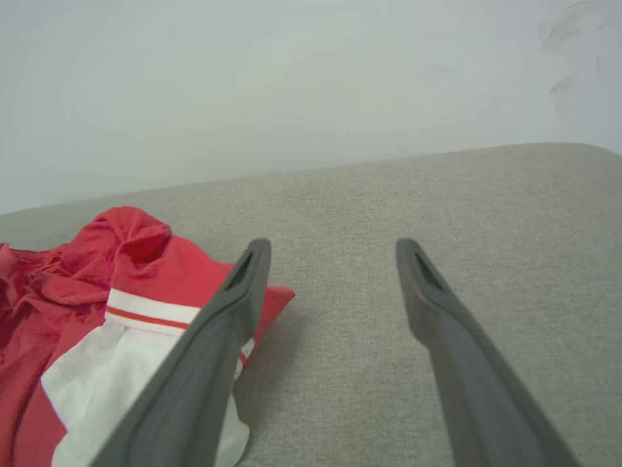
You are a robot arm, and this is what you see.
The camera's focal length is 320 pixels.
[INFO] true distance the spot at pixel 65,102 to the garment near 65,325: 56.8 centimeters
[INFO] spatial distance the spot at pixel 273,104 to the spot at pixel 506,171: 40.1 centimeters
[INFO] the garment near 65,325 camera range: 23.1 centimeters
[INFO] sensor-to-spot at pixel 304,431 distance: 18.0 centimeters
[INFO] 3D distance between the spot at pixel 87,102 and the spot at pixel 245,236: 51.2 centimeters
